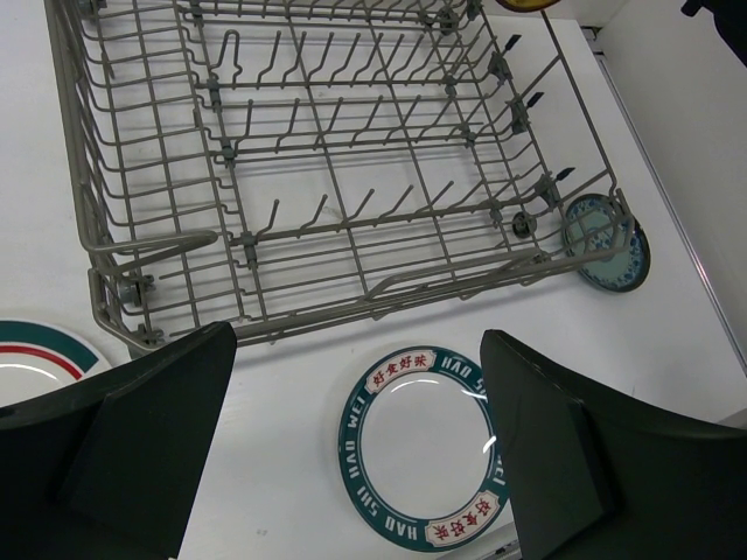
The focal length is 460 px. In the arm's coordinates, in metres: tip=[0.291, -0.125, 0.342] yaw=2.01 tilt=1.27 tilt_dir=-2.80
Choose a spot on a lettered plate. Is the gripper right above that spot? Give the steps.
Lettered plate: pixel (427, 450)
Spot straight below the gripper: (258, 418)
Gap right in the picture: about 0.176 m
Gap up in the picture: about -0.027 m
Picture right, in the arm's axes = (cos(yaw), sin(yaw)) = (cos(2.01), sin(2.01)) = (-0.425, 0.905)
Picture up, in the arm's axes = (-sin(yaw), cos(yaw)) = (-0.905, -0.425)
Move = gap right * picture right + gap up * picture up = 0.176 * (-0.425, 0.905) + (-0.027) * (-0.905, -0.425) = (-0.050, 0.171) m
Target = tip + move = (0.291, -0.125) + (-0.050, 0.171) = (0.241, 0.046) m
Length of the move = sqrt((-0.050)^2 + 0.171^2) = 0.178 m
Lined up (within 0.02 m)? 0.178 >= 0.02, so no
